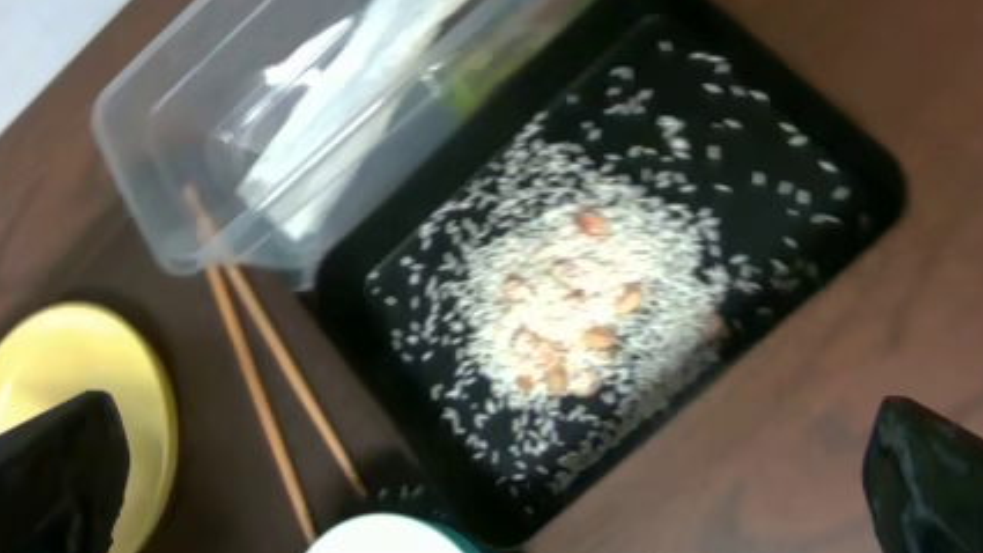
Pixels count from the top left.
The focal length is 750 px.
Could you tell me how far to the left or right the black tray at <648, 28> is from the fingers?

9.1 cm right

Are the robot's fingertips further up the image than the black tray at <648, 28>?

no

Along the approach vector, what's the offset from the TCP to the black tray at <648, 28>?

35.8 cm

